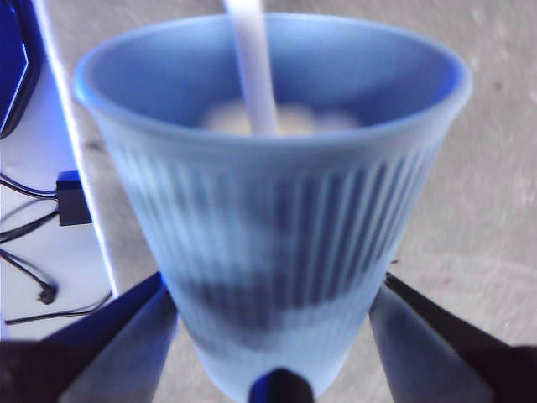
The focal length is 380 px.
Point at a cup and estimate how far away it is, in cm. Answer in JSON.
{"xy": [273, 232], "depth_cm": 6.6}
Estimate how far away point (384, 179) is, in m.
0.06
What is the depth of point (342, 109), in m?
0.11
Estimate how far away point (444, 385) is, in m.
0.08
